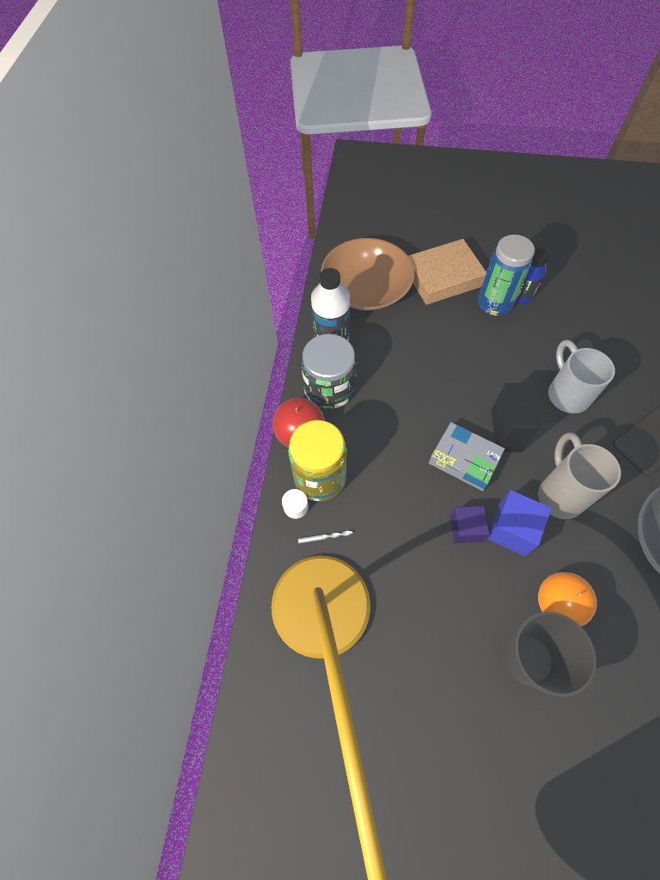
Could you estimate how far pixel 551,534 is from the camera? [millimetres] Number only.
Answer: 748
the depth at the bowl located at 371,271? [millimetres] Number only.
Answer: 965
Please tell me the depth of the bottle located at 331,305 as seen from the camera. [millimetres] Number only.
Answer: 795
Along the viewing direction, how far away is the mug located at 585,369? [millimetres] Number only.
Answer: 829
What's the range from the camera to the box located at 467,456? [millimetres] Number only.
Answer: 771
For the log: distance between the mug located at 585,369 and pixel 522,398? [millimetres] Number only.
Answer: 158
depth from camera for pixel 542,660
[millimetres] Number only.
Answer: 672
